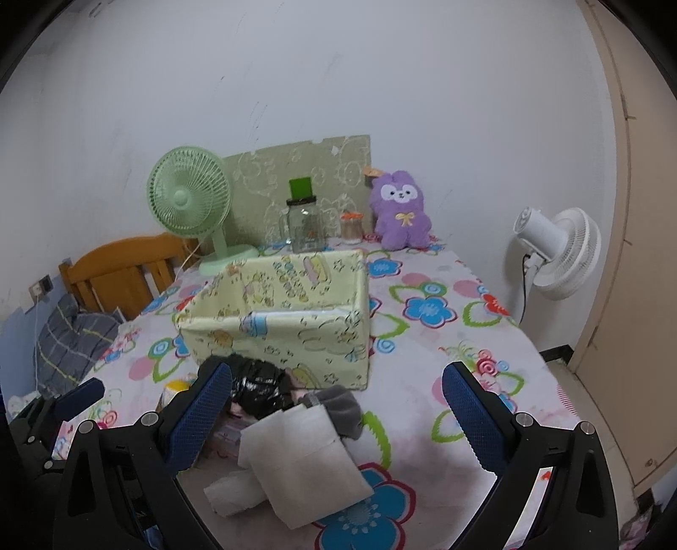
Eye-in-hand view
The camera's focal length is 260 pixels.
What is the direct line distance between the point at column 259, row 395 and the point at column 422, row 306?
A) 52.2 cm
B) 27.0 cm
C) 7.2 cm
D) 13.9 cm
B) 27.0 cm
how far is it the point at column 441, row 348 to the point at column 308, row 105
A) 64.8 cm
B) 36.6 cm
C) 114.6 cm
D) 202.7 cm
A) 64.8 cm
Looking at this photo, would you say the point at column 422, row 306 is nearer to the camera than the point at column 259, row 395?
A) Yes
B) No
B) No
